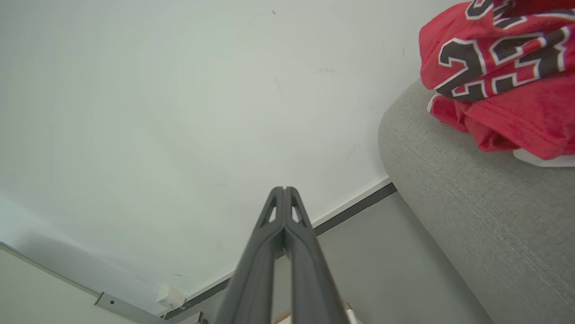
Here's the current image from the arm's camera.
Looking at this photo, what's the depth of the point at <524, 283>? 16.2 cm.
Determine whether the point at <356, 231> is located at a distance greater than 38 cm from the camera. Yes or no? Yes.
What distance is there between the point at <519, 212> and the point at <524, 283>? 5.7 cm.
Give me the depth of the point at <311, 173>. 64.9 cm.
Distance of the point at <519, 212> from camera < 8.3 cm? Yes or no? No.
